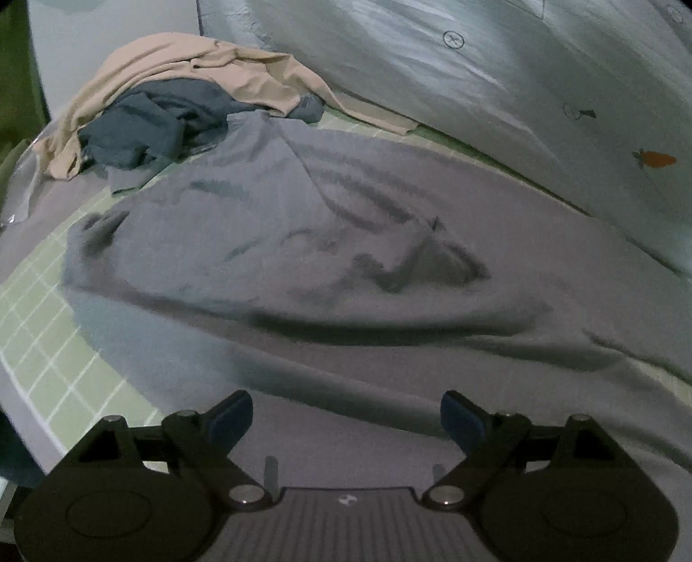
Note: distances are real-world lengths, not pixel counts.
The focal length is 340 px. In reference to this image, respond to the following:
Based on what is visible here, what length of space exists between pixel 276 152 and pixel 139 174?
184 mm

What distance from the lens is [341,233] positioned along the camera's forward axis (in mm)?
324

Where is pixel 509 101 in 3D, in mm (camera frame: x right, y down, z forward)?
(231, -263, 392)

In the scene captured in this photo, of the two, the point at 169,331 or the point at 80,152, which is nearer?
the point at 169,331

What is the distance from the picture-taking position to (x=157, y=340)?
0.218m

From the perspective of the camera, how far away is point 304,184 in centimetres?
37.3

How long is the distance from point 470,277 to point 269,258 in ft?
0.580

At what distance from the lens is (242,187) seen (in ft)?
1.179

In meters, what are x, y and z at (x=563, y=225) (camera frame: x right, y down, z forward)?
(0.304, -0.086, 0.397)

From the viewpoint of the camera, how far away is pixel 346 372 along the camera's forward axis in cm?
22.4

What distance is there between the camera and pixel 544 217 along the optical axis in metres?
0.400

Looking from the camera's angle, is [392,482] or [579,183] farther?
[579,183]

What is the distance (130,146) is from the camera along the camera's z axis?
34.9cm

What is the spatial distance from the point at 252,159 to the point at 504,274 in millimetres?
319

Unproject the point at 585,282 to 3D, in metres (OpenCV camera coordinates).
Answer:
(0.284, -0.006, 0.326)

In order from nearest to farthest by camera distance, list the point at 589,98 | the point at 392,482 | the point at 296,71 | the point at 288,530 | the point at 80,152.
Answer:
the point at 288,530 < the point at 392,482 < the point at 589,98 < the point at 80,152 < the point at 296,71

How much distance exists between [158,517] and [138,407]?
0.191 meters

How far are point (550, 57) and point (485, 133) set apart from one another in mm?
166

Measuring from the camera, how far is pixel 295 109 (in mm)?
467

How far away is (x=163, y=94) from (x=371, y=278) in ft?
1.270

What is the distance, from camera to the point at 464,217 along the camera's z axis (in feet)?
1.217

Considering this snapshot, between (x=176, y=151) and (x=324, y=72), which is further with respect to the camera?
(x=324, y=72)

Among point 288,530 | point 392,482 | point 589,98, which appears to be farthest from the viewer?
point 589,98
